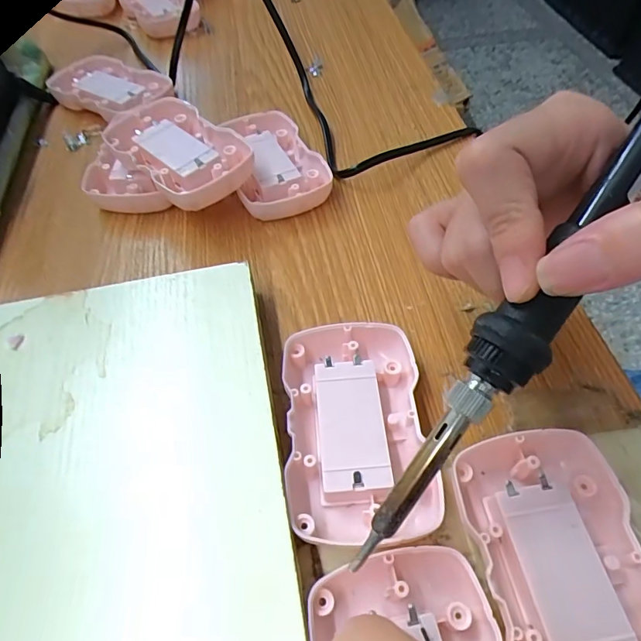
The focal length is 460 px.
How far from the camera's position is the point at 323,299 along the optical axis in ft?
0.768

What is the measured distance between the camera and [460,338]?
0.717 feet

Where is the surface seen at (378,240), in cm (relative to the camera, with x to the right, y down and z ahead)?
(3.2, -4.5, 25.7)

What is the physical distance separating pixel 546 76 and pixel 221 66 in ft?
6.897

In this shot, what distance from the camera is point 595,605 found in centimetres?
13.9

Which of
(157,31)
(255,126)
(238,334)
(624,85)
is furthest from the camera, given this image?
(624,85)

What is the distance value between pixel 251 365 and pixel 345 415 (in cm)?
4.3

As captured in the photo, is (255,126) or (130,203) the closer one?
(130,203)

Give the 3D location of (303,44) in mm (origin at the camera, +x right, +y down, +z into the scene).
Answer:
(-15, -245, 409)

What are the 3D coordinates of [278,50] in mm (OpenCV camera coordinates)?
(-35, -226, 386)

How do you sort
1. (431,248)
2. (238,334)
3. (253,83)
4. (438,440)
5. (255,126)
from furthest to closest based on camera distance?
(253,83) > (255,126) > (238,334) > (431,248) > (438,440)

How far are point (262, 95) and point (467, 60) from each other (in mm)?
2050

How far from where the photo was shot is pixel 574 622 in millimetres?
138

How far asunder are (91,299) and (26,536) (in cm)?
10.0

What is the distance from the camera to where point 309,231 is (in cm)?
26.4

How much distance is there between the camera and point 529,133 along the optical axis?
12.6cm

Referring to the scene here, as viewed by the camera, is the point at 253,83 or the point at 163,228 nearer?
the point at 163,228

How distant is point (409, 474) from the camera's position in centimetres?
13.9

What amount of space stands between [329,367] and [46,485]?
4.42 inches

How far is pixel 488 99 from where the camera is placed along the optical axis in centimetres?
180.2

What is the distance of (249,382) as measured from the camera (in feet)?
0.602

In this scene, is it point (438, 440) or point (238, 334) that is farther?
point (238, 334)

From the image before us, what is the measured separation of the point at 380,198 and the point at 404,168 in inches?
1.27
